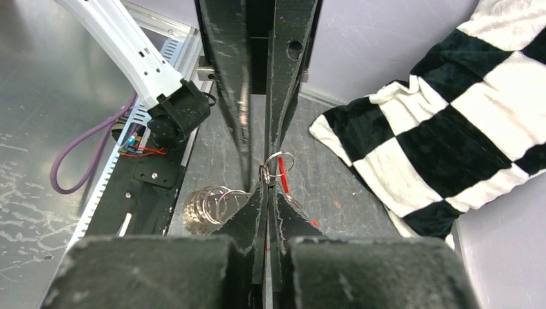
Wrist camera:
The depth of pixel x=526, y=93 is 0.461 m.
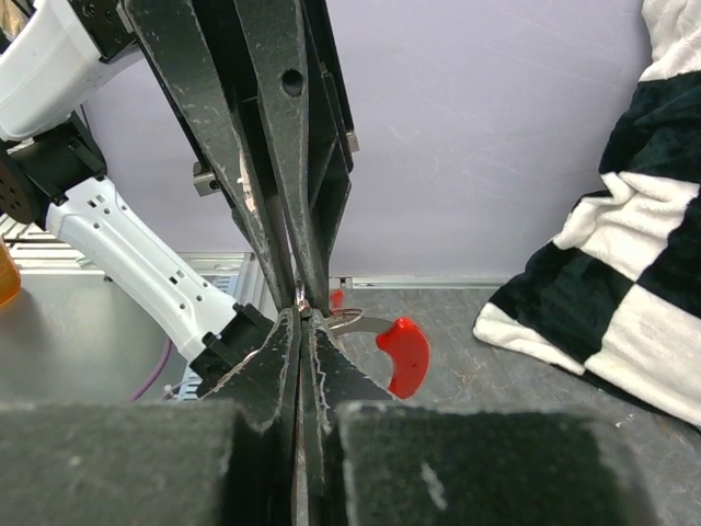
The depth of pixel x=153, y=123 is 0.651 m.
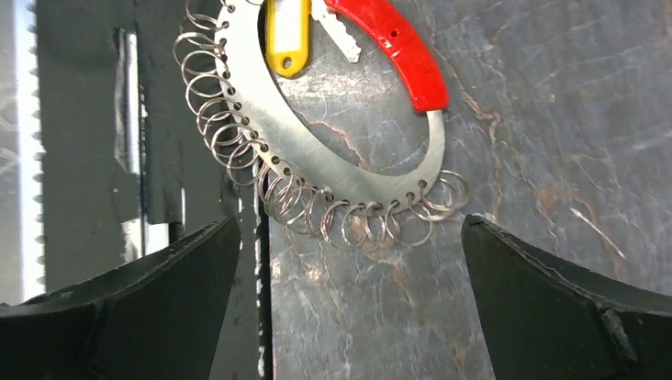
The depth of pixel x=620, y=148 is 0.179 m.
